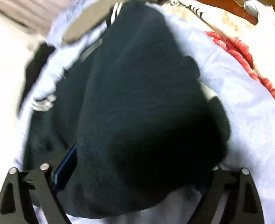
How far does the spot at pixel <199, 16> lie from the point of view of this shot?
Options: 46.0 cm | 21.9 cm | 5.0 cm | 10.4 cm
21.9 cm
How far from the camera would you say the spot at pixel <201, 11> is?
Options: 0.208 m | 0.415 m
0.208 m
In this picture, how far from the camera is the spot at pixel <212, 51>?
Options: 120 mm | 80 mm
120 mm
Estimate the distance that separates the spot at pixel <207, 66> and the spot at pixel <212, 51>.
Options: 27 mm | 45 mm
27 mm
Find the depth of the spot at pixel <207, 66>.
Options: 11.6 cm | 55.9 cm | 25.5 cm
11.6 cm
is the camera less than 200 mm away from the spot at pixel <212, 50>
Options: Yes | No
Yes
